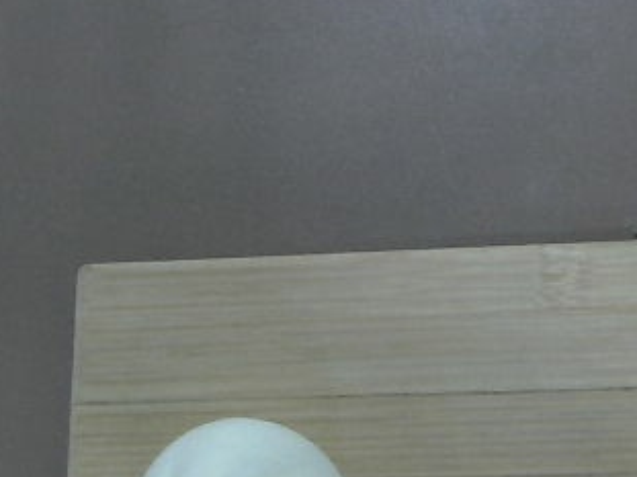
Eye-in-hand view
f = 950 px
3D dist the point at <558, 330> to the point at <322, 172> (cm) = 9
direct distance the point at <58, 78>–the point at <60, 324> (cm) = 8
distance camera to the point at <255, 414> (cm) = 28
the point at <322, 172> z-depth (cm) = 31
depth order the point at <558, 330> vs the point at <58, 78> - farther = point at <58, 78>
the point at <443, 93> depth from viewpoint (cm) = 31
